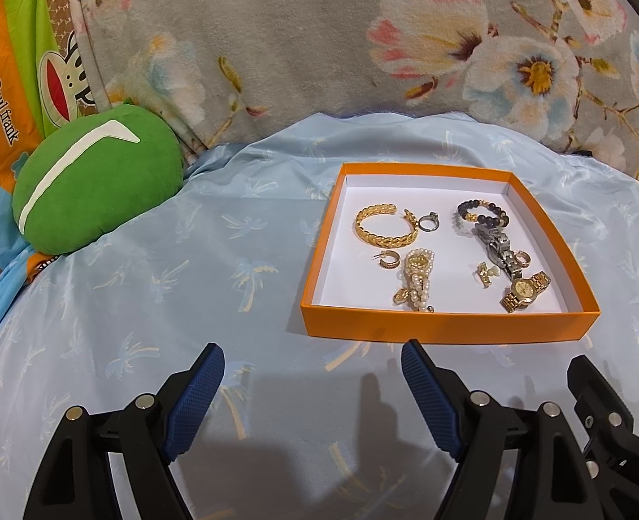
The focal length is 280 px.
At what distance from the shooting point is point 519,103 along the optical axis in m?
0.288

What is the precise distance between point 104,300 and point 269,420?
0.214 metres

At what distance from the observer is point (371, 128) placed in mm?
325

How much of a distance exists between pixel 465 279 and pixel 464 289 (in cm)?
1.1

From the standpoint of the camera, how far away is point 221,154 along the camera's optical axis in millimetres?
451

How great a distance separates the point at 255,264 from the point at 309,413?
137 millimetres

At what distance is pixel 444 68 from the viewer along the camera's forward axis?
29.4 cm

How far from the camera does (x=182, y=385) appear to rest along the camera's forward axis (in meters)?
0.075

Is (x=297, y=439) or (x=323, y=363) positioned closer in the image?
(x=297, y=439)

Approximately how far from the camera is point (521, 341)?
0.450ft

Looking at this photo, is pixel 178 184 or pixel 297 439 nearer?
pixel 297 439

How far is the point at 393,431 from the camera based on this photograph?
11.6 cm

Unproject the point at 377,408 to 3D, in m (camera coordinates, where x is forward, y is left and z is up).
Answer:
(0.127, -0.031, -0.077)

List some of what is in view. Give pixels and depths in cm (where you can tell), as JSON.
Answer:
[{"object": "hoop earring", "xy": [388, 261]}, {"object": "green cushion", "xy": [96, 193], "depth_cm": 31.4}, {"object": "orange box", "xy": [445, 325], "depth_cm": 13.9}, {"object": "blue palm-print sheet", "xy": [141, 292], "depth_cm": 21.7}]

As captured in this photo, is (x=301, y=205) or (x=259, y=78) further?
(x=259, y=78)

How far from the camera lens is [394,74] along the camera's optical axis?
1.056ft

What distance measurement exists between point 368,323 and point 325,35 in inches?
14.81

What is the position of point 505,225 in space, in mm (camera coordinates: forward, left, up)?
(220, -178, 34)
